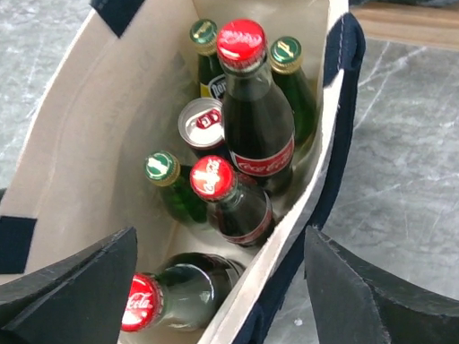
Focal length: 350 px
What forward distance along the approach axis separates the fingertips from the can at pixel [201, 122]? Roughly is fine. Say it as you would aloud.
nineteen centimetres
Is the can at pixel [201, 122] rightward of where the gripper currently is? Return a boolean.
false
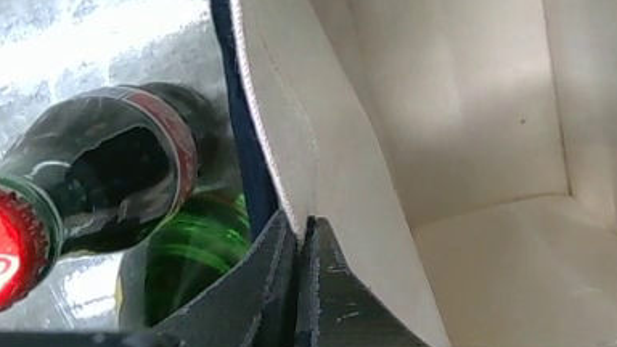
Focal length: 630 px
Is the red cap at pixel [28, 224] rightward of where the gripper currently is? Return a boolean.
false
